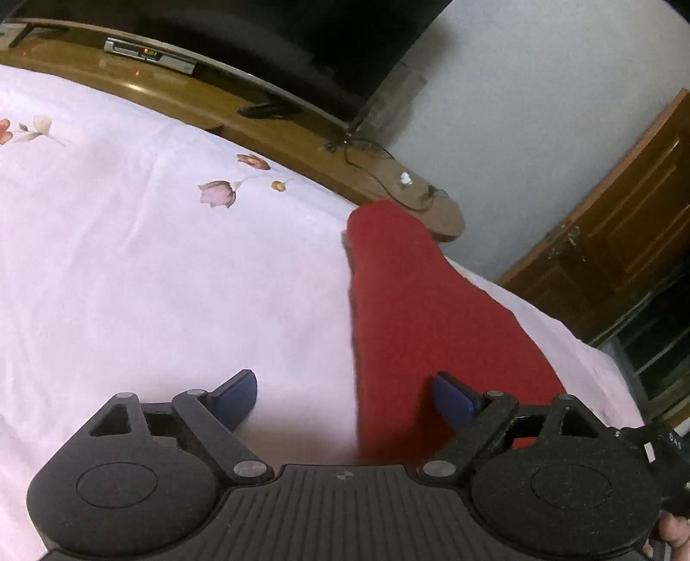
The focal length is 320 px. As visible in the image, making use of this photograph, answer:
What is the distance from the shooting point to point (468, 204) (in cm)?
109.6

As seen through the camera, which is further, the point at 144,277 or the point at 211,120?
the point at 211,120

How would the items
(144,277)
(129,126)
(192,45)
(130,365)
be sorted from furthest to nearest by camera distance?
(192,45)
(129,126)
(144,277)
(130,365)

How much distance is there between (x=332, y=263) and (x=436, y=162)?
0.905m

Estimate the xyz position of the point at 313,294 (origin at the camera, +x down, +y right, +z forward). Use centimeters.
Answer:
(-0.5, -2.2, 20.1)

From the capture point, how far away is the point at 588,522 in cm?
3.9

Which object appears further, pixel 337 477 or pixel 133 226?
pixel 133 226

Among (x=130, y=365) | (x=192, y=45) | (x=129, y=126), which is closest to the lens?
(x=130, y=365)

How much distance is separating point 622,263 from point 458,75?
114.4 cm

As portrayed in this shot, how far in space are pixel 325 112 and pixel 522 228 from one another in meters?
0.935

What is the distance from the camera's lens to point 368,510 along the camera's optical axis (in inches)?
2.01

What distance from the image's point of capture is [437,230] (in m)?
0.789

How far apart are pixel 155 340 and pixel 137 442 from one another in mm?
65

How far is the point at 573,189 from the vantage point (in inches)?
40.54

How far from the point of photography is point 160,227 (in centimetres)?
15.4

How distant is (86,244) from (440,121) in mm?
1009

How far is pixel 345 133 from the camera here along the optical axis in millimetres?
728

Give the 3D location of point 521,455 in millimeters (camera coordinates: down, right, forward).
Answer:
(35, 40, 62)

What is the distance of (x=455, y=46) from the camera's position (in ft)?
2.271

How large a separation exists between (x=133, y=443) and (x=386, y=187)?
0.759m

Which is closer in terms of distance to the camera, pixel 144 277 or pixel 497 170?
pixel 144 277

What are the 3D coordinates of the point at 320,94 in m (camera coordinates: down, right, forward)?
(-0.438, -0.062, 0.593)

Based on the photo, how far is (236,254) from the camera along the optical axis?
18.0 cm
